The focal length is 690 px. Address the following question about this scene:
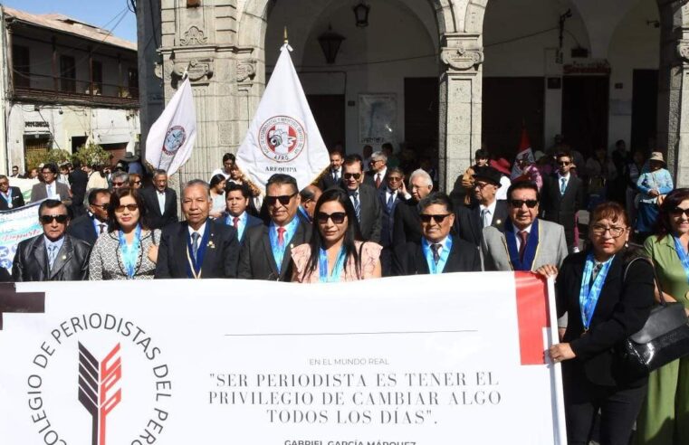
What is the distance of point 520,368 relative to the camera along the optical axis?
11.4ft

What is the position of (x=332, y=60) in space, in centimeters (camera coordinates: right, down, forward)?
(-28, -393, 1667)

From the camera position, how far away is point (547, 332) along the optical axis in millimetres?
3496

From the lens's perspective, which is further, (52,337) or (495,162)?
(495,162)

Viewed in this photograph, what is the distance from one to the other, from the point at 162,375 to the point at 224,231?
5.25 feet

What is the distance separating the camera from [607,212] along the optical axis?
369 cm

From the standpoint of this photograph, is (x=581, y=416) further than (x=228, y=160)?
No

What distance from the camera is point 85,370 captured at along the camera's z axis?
12.1ft

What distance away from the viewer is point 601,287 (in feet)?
11.9

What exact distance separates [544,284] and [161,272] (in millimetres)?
2654

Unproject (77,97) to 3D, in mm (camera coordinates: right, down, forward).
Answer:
(-12031, -5648, 31062)

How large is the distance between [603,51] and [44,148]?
22.3m

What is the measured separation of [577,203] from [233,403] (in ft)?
24.1

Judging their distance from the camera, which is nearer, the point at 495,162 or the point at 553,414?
the point at 553,414

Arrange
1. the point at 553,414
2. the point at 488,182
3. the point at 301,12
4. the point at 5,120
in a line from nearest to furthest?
the point at 553,414
the point at 488,182
the point at 301,12
the point at 5,120

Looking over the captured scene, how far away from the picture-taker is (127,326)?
3.71m

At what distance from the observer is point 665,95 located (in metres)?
10.2

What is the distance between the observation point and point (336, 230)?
4.17 m

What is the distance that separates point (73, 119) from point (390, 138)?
19.2 meters

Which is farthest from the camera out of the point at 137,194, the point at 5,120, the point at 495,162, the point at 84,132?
the point at 84,132

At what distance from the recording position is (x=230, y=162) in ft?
32.1

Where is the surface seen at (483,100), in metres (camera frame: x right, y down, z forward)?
(3.34, -2.91, 16.50)

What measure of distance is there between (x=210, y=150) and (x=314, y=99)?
685 centimetres
